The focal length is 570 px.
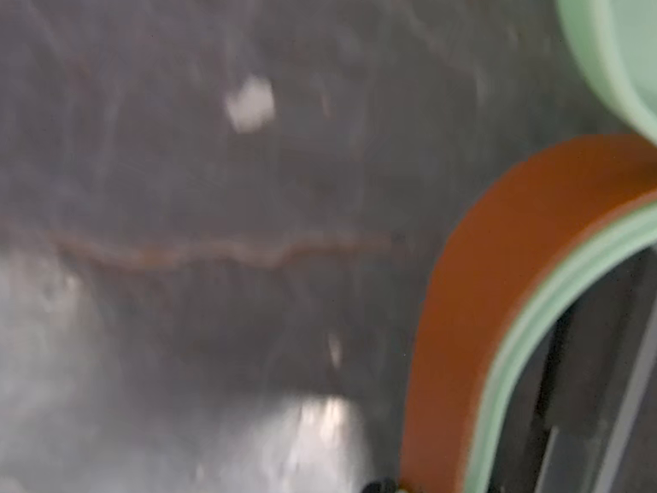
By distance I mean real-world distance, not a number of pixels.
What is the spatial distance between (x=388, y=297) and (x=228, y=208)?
0.034m

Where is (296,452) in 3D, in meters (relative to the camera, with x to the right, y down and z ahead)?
(-0.005, 0.038, 0.119)

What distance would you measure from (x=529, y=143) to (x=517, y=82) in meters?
0.012

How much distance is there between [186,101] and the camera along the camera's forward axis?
9.6cm

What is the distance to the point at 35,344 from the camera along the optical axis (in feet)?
0.345

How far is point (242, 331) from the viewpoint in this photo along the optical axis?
11.0 cm

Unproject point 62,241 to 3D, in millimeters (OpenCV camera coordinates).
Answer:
(-41, -1, 100)

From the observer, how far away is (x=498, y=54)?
0.100m

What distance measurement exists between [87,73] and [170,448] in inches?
2.51

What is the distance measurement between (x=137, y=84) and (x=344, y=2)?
0.035 metres

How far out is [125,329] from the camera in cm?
10.6

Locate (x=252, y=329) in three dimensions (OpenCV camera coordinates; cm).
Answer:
(-1.3, 1.4, 11.0)

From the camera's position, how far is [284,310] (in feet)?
0.360

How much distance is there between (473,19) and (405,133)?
2.3 cm

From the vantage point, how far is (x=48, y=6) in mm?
90

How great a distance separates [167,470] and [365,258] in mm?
52

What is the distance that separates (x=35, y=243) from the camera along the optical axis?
10.0 centimetres

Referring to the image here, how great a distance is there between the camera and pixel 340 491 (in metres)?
0.124
